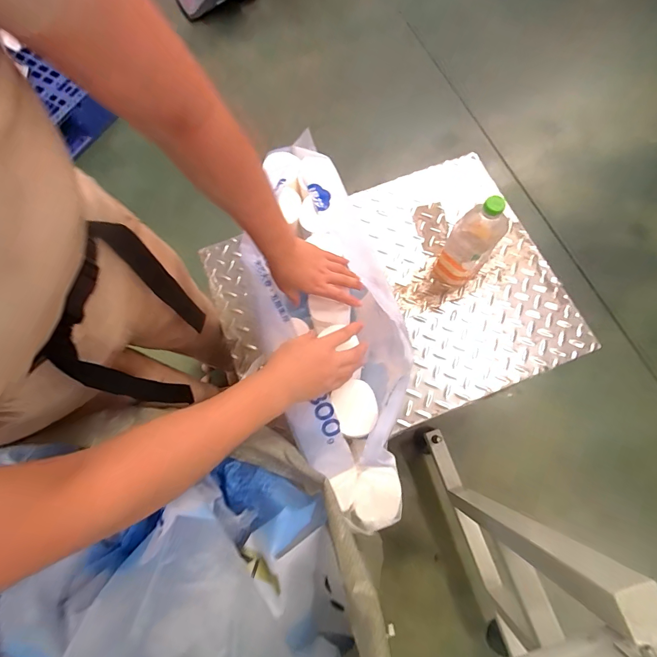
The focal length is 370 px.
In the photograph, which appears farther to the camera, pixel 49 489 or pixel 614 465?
pixel 614 465

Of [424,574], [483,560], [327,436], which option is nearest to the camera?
[327,436]

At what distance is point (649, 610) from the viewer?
31.6cm

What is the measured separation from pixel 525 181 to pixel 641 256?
18.39 inches

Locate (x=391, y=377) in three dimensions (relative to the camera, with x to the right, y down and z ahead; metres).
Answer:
(0.107, 0.083, 0.637)

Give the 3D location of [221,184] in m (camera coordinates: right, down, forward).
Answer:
(-0.107, -0.144, 0.371)

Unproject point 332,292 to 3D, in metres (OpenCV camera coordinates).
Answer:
(0.006, -0.054, 0.546)

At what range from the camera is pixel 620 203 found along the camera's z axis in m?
1.318

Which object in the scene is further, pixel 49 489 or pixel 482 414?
pixel 482 414

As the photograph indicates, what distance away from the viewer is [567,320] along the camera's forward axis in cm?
72.0

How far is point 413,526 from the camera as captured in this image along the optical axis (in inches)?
41.56

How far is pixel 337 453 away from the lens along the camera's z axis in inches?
20.51

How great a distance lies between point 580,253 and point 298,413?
1252mm

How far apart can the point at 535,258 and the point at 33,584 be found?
0.906 m

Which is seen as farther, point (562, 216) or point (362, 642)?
point (562, 216)

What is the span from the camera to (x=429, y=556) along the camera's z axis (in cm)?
103.1

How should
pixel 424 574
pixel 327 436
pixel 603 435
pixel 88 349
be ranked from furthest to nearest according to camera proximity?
1. pixel 603 435
2. pixel 424 574
3. pixel 327 436
4. pixel 88 349

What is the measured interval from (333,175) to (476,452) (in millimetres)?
926

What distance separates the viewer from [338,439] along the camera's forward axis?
20.63 inches

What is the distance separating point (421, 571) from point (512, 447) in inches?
17.73

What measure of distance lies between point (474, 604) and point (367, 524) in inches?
28.09

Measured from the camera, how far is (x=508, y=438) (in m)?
1.159

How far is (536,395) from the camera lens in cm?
116.1
